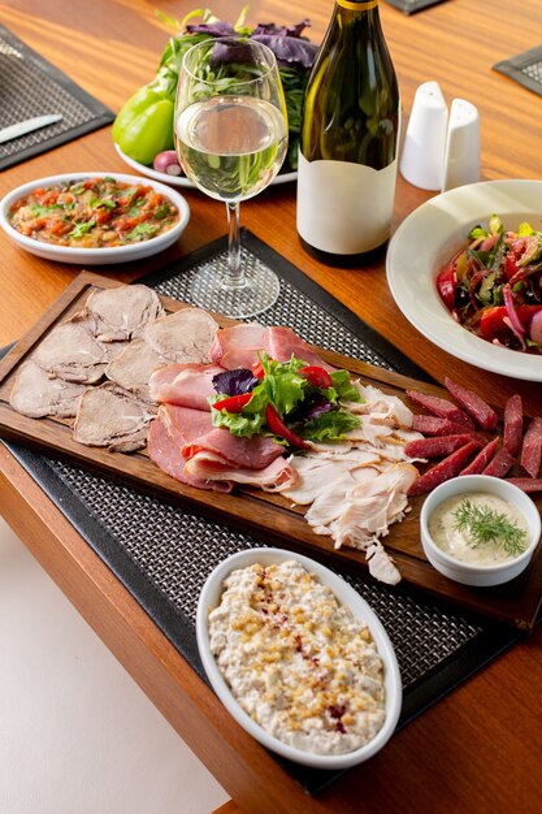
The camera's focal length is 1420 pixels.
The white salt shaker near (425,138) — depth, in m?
1.101 meters

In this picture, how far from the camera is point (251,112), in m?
0.951 meters

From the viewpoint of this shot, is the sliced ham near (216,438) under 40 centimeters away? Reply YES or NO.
NO

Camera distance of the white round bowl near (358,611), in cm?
79.5 centimeters

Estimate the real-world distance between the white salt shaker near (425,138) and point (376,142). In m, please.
0.115 meters

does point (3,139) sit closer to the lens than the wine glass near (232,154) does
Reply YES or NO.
NO

